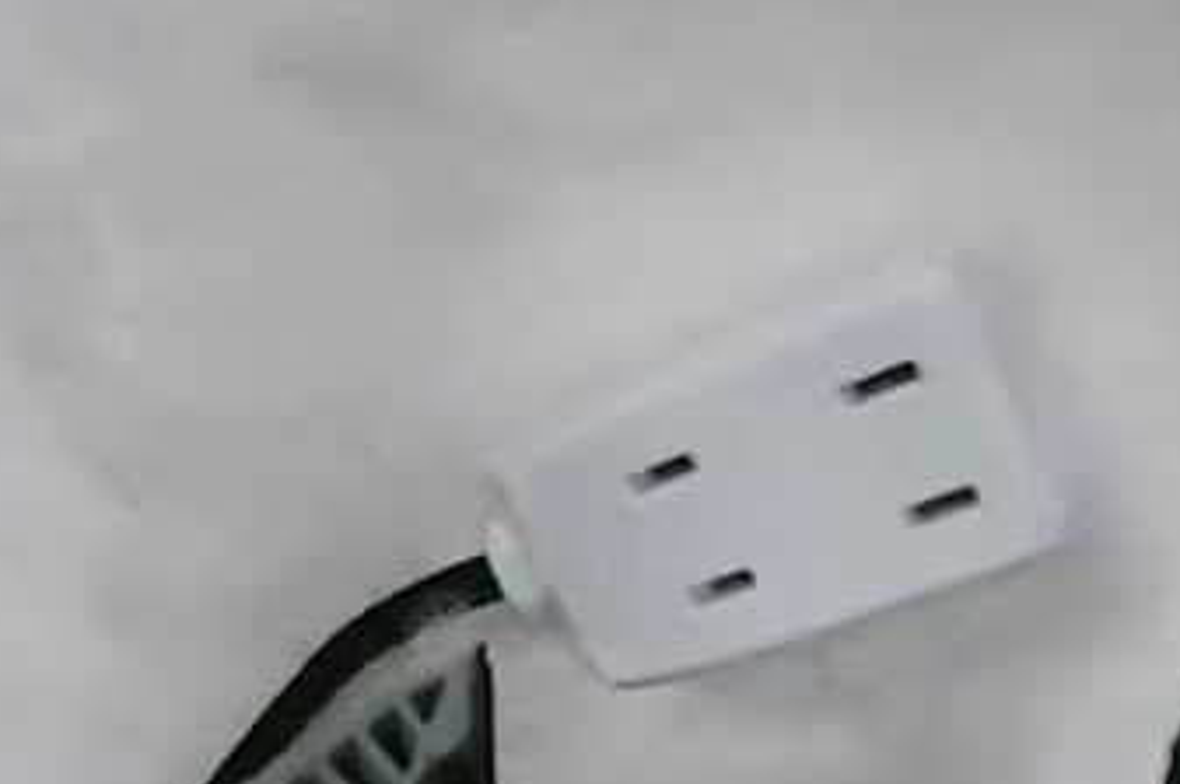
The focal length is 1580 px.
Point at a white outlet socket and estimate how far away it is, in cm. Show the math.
Position in the image: (782, 481)
Opposite edges: (715, 351), (813, 632)
Apparent span = sqrt((813 - 715)^2 + (632 - 351)^2) = 298 px
Physical span ≈ 2.7 cm
Depth = focal length * physical span / apparent span = 1580 * 2.7 / 298 = 14.3 cm
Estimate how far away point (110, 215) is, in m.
0.181
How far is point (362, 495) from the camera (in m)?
0.181
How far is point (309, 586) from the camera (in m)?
0.188
